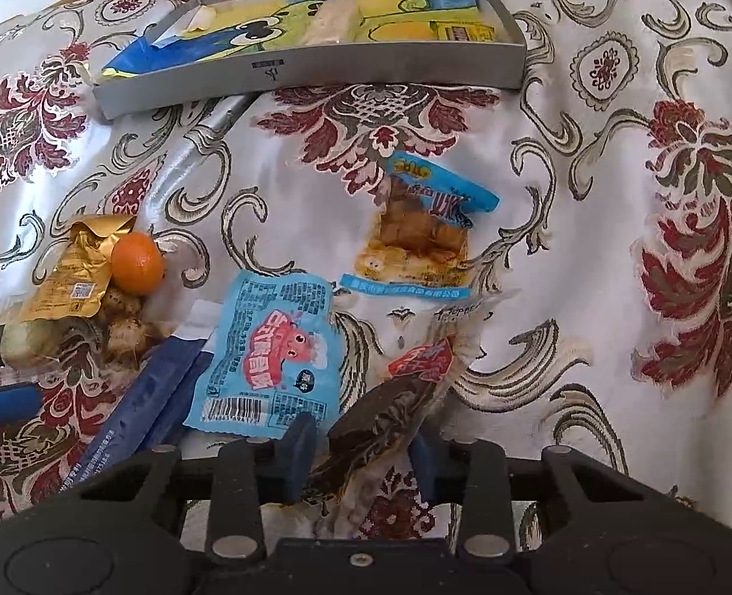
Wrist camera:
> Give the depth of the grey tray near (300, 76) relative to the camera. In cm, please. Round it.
approximately 28 centimeters
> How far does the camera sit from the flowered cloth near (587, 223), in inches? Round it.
approximately 8 inches
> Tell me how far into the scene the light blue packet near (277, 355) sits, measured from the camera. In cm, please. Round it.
approximately 19 centimeters
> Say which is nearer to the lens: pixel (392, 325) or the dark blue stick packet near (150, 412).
the dark blue stick packet near (150, 412)
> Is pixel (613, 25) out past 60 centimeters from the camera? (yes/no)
no
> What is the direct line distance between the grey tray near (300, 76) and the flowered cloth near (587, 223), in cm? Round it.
approximately 22 centimeters
